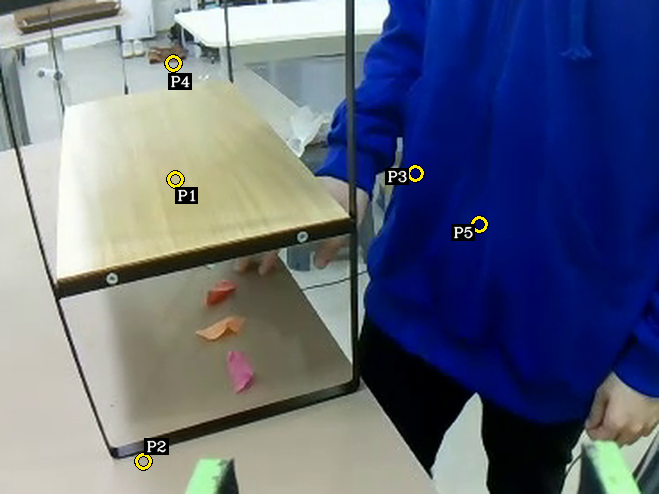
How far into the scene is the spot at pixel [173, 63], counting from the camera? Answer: 191.1 inches
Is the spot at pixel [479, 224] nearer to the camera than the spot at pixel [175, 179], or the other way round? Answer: The spot at pixel [175, 179]
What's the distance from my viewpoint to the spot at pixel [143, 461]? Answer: 17.9 inches
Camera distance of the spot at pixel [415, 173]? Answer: 24.0 inches
